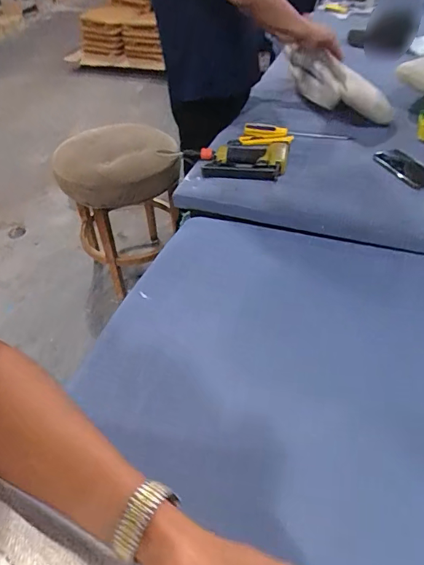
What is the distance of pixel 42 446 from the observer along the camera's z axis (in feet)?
1.047

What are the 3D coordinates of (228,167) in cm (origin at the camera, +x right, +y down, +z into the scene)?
(3.9, -27.6, 99.3)

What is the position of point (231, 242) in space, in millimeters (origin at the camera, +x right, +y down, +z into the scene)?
(45, -90, 927)

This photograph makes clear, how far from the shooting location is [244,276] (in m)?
0.870

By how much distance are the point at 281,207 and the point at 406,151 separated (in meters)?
0.427

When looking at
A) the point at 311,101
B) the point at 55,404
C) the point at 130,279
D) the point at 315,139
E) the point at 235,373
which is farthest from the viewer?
the point at 130,279

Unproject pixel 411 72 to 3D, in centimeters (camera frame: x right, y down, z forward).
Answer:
(54.8, -57.8, 112.8)

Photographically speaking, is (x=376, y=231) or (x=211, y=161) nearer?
(x=376, y=231)

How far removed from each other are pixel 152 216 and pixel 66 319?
2.192ft

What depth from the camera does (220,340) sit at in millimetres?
755

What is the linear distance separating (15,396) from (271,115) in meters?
1.251

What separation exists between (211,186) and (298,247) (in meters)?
0.263

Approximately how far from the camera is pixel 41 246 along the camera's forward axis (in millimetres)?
2209

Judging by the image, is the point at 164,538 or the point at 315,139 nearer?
the point at 164,538

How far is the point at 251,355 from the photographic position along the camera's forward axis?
2.433 ft

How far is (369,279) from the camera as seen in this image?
81.9 centimetres

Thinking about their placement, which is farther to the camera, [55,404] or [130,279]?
[130,279]

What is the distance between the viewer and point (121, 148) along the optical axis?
158.2 centimetres

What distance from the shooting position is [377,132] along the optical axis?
1.138 m

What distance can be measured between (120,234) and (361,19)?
151.6 centimetres

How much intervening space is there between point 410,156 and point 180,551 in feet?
3.582

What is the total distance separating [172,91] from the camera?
4.812 ft

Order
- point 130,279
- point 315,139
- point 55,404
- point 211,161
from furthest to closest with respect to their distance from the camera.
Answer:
1. point 130,279
2. point 315,139
3. point 211,161
4. point 55,404
